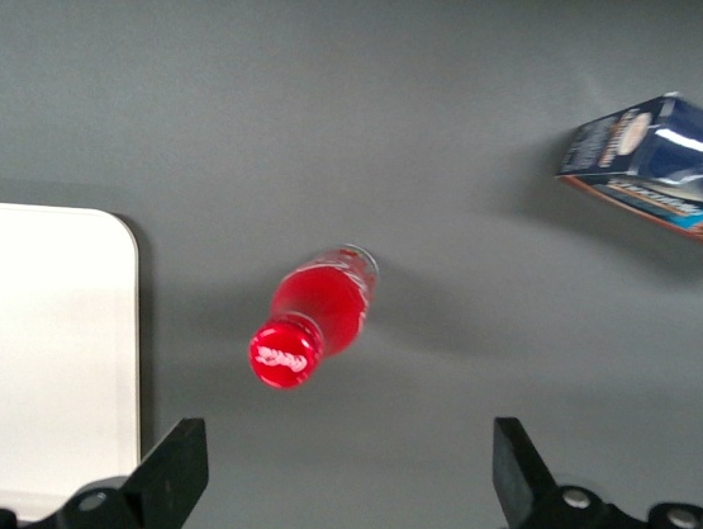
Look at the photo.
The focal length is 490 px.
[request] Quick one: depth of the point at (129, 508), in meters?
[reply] ~0.106 meters
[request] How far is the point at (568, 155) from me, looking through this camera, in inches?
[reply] ~13.5 inches
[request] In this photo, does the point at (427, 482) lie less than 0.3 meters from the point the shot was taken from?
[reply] no
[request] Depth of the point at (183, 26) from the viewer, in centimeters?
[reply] ~36.5 centimeters
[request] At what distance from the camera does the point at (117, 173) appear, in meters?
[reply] ~0.385 meters
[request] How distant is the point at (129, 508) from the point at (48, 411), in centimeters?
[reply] ~37.6 centimeters
